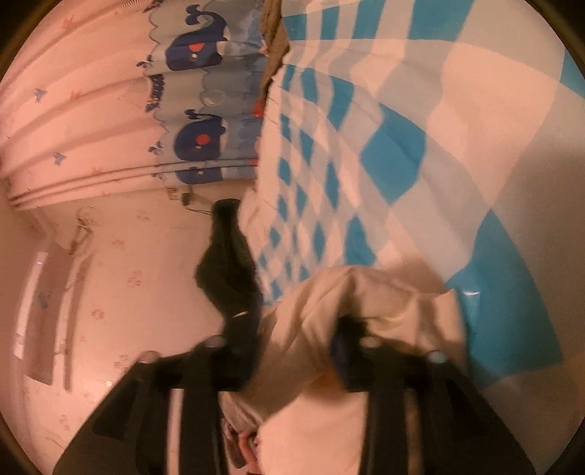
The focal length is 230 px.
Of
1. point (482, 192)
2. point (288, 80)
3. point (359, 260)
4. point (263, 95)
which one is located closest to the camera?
point (482, 192)

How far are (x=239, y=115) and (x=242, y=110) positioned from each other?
0.100ft

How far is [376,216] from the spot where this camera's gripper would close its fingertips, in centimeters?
8.2

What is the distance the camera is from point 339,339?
80 mm

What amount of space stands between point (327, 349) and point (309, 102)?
12.78 inches

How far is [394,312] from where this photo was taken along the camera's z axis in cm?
8.8

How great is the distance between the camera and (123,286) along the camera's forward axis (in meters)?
1.055

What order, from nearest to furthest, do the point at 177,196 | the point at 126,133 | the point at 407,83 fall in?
the point at 407,83 → the point at 126,133 → the point at 177,196

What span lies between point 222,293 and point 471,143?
39.64 inches

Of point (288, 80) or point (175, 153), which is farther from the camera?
point (175, 153)

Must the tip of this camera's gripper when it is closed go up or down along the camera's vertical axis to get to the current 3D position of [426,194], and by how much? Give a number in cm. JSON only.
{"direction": "up", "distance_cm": 6.1}

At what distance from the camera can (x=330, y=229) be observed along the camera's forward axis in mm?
291

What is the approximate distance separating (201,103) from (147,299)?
3.371ft

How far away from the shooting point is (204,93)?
24.52 inches

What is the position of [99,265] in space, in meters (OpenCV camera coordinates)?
(-1.292, 0.136, 1.089)

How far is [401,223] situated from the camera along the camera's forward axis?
11.8cm

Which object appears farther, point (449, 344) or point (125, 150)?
point (125, 150)

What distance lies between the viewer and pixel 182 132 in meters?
0.749

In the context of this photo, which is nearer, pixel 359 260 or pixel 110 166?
pixel 359 260

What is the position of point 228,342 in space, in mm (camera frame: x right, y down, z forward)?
(-24, 36, 77)

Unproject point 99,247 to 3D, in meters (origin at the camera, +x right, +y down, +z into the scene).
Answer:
(-1.375, 0.018, 1.160)

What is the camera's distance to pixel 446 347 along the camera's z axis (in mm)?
72

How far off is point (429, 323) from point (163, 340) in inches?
47.61

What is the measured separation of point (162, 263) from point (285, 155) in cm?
109.2

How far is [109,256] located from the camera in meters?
1.143

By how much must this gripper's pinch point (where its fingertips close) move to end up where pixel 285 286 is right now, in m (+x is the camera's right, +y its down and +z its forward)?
(-0.024, 0.076, 0.482)

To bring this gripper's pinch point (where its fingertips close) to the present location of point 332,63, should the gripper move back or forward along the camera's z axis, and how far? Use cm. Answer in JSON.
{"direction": "forward", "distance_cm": 5.9}
